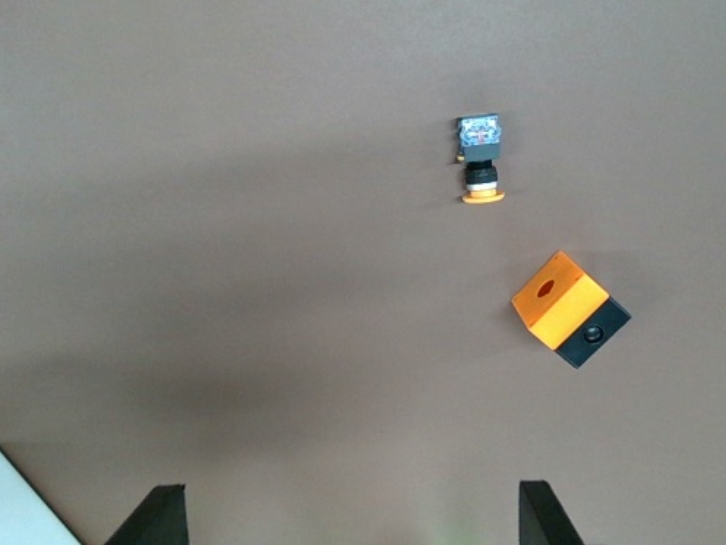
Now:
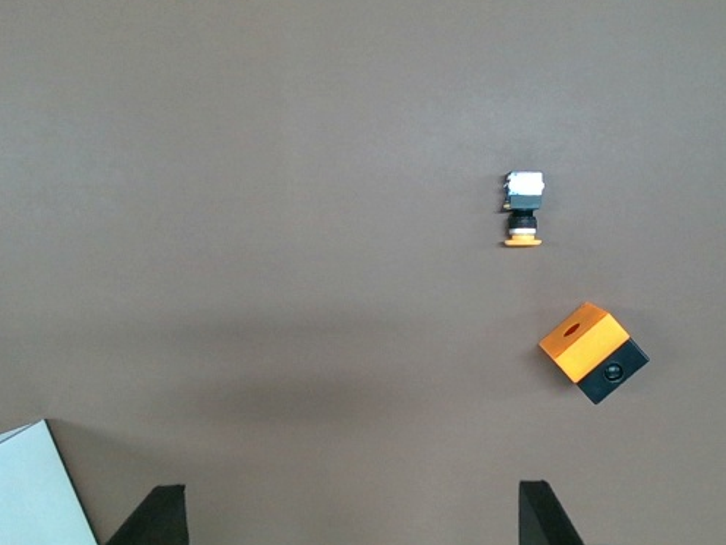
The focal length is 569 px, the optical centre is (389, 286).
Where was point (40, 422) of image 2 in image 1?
out of view
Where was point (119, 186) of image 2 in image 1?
[5, 189]
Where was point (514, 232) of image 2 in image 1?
[473, 188]
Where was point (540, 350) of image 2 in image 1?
[514, 310]
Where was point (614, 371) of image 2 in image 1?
[593, 332]
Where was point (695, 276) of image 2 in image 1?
[678, 207]
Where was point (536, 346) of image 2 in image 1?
[508, 303]
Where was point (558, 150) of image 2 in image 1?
[515, 80]
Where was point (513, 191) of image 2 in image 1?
[466, 141]
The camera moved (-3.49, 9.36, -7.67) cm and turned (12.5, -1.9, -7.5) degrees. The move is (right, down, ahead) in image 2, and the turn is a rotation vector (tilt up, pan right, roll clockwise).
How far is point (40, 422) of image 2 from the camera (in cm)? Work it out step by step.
Same point in image 1: out of view, so can't triangulate
Depth ~ 66.5 cm
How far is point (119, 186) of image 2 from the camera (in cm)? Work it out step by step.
Same point in image 1: (5, 189)
Lens distortion: small
Corrected for the turn = (5, 189) rotated by (-12.5, 1.9, 7.5) degrees = (47, 269)
Shift in y = 269 - 186 = 83 px
Pixels from centre = 269 - 286 = -17 px
Depth = (focal length * move down - pixels from centre * move ahead) / shift = (569 * 9.36 - (-17) * (-7.67)) / 83 = (5325.84 - 130.39) / 83 = 5195.45 / 83 = 62.6 cm
